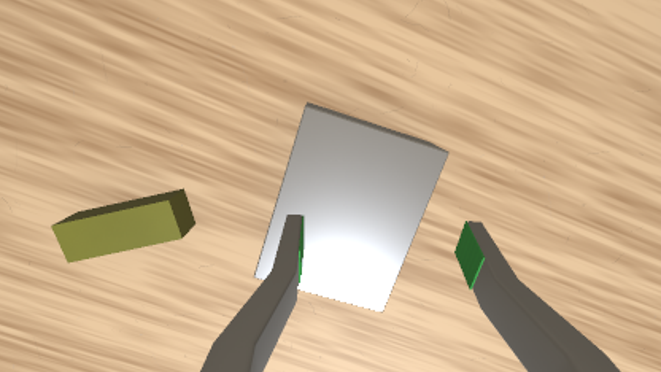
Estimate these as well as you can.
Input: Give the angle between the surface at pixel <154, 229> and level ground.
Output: 0°.
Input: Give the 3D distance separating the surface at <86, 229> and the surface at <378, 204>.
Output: 18.4 cm.
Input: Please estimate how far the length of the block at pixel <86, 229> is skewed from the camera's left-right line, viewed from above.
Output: 12°.
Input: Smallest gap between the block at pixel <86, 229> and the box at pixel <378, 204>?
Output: 5.1 cm.
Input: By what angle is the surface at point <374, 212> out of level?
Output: 0°.
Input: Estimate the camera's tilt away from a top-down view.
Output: 17°.
